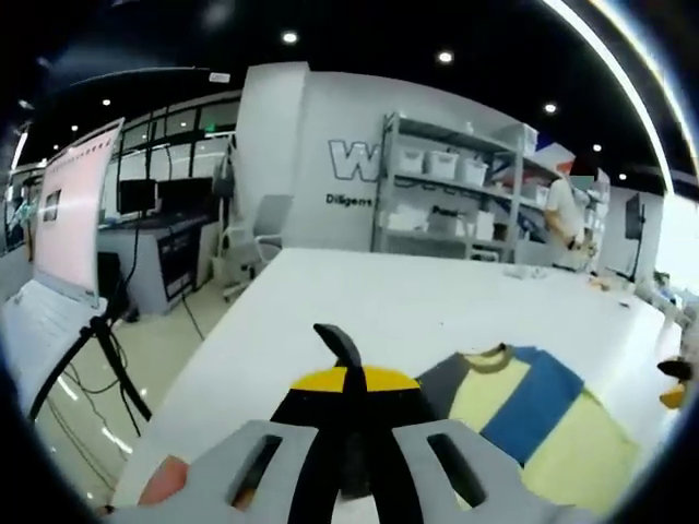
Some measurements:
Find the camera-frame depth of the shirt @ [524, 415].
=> 21.7 cm.
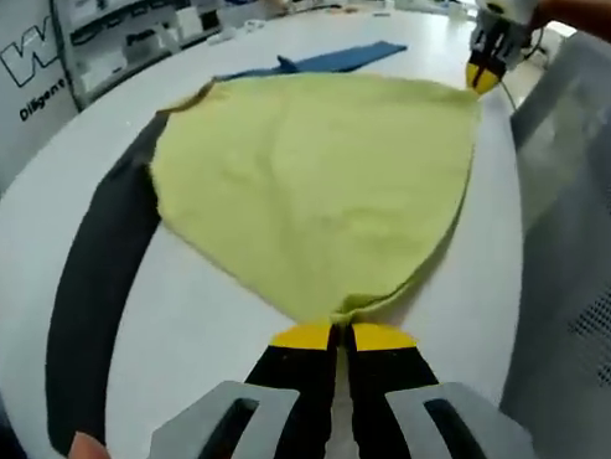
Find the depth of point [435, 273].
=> 14.7 cm.
